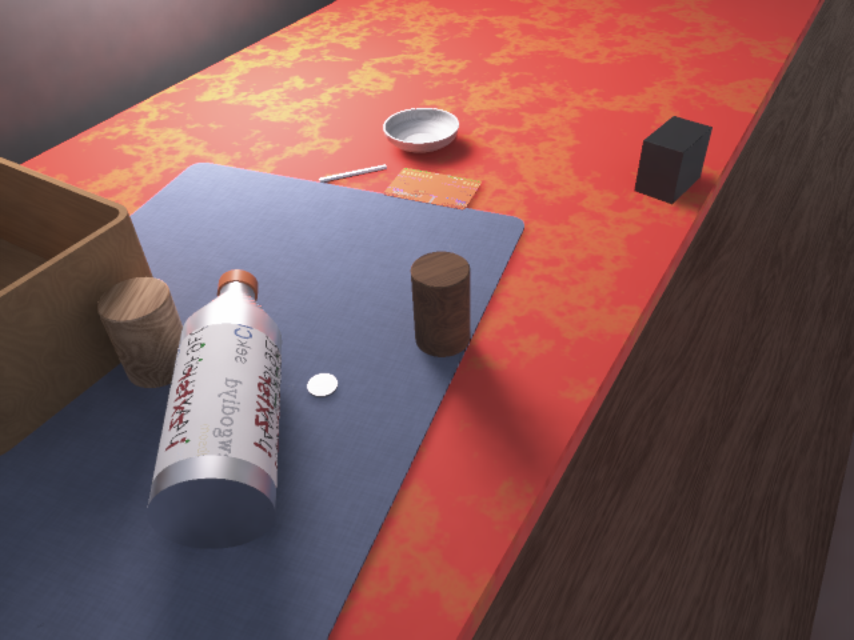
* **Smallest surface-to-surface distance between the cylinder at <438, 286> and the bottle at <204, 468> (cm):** 9.7 cm
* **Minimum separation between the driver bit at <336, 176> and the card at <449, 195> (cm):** 1.7 cm
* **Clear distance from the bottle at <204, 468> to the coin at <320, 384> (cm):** 2.4 cm
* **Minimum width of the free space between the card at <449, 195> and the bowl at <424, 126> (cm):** 2.2 cm
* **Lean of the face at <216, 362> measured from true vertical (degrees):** 86 degrees
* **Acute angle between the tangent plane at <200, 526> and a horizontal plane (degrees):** 90 degrees
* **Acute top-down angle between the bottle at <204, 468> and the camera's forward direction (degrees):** 5 degrees
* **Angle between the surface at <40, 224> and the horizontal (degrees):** 90 degrees
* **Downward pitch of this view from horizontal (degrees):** 42 degrees
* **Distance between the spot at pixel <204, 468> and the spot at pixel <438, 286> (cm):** 19.5 cm
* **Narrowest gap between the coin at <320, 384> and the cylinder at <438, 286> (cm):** 6.7 cm
